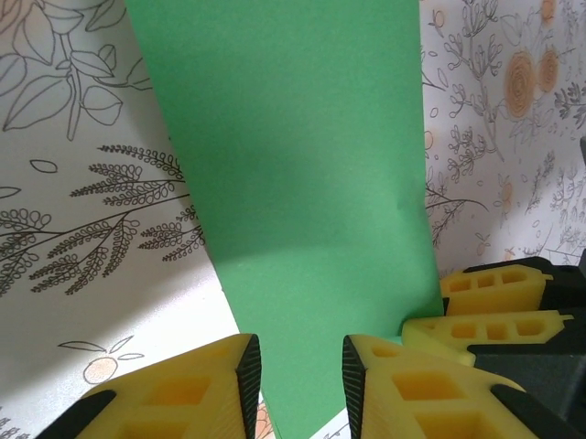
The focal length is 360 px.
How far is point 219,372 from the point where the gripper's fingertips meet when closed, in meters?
0.03

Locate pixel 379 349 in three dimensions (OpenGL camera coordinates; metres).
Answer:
(0.018, -0.029, -0.079)

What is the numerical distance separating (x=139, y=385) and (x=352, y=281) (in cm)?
9.7

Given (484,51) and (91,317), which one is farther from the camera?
(484,51)

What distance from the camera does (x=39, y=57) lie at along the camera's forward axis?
0.271ft

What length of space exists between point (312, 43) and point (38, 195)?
0.285ft

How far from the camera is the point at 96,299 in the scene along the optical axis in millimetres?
98

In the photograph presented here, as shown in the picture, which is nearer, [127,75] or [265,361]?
[127,75]

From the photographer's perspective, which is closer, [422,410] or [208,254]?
[422,410]

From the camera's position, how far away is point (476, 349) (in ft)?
0.44

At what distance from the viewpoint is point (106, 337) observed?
0.10 meters

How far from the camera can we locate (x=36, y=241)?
8.7 cm

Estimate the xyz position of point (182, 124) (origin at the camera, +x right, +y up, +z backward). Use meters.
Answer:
(-0.032, 0.027, -0.100)

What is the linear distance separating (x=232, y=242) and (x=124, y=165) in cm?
4.0

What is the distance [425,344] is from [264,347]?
0.07 metres

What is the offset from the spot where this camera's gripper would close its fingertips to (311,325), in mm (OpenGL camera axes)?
(4, -8, -50)

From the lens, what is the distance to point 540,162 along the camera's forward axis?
0.25 m

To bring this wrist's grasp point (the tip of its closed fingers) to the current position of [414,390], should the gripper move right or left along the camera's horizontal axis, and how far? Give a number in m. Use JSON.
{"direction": "right", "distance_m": 0.022}

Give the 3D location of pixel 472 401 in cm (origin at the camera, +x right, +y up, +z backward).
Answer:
(2.9, -3.0, -5.9)

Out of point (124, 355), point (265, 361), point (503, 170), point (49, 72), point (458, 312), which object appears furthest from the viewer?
point (503, 170)

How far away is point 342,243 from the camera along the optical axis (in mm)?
137

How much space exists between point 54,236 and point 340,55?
98 mm

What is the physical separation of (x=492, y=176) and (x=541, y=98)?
0.08 m

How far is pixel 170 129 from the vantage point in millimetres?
100

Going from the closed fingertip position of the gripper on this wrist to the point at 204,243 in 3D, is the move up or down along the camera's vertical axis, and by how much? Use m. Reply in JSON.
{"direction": "up", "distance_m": 0.027}

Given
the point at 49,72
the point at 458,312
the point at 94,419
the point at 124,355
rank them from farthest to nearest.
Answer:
1. the point at 458,312
2. the point at 124,355
3. the point at 49,72
4. the point at 94,419

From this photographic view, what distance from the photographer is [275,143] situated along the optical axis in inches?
4.42
